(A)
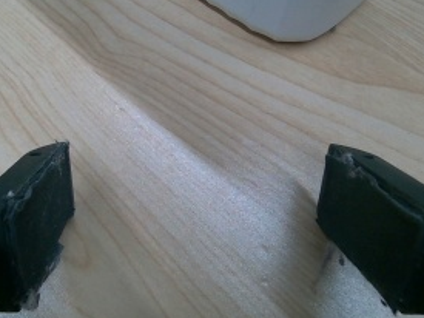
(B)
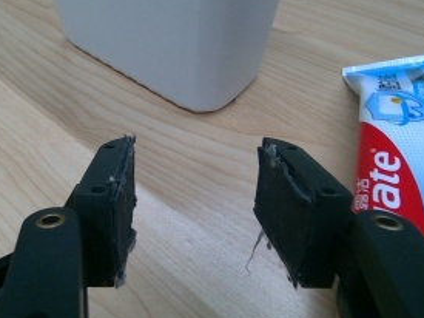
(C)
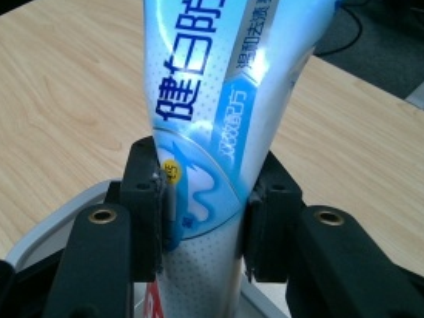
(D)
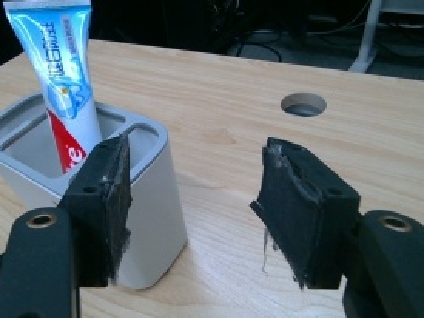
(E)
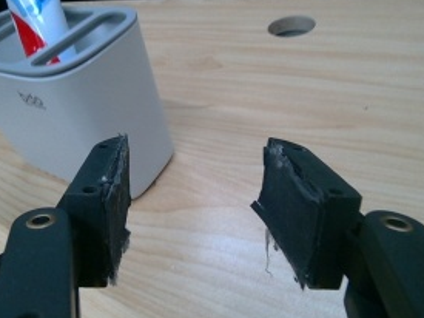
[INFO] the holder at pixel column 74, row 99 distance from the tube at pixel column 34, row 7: 8.3 centimetres
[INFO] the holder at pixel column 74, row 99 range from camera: 16.7 centimetres
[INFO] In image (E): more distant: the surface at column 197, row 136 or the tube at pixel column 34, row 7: the surface at column 197, row 136
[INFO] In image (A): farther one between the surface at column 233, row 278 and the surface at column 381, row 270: the surface at column 233, row 278
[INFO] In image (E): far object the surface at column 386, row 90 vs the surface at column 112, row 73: the surface at column 386, row 90
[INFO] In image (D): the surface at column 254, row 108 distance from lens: 40.6 centimetres
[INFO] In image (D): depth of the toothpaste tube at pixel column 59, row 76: 21.5 centimetres
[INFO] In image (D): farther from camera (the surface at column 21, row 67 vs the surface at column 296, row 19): the surface at column 296, row 19
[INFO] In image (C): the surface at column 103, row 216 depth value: 7.2 centimetres
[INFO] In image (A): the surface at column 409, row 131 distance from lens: 12.5 centimetres
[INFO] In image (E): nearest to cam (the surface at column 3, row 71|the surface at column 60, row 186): the surface at column 3, row 71
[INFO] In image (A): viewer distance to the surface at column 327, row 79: 13.2 centimetres
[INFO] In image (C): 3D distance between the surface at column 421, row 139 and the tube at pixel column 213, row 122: 31.7 centimetres
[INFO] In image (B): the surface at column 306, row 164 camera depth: 8.9 centimetres
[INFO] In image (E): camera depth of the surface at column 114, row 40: 17.2 centimetres
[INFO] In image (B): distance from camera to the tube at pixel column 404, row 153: 15.6 centimetres
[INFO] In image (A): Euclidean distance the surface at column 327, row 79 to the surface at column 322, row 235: 6.0 centimetres
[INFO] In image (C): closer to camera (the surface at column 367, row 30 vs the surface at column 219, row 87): the surface at column 219, row 87
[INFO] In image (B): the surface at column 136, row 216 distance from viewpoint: 15.9 centimetres
